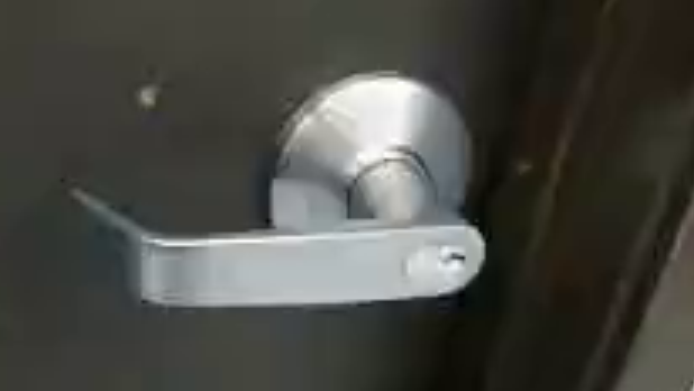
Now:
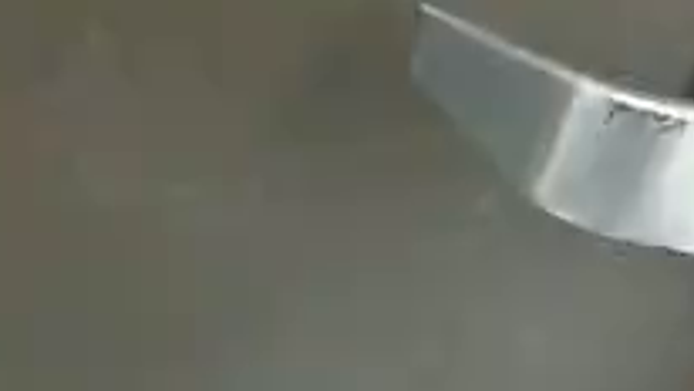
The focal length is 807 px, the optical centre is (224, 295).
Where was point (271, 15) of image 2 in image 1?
out of view
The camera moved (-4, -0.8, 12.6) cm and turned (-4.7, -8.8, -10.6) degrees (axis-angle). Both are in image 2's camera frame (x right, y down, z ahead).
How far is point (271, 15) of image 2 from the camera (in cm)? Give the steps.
Match in image 1: out of view, so can't triangulate
Depth ≈ 17.5 cm
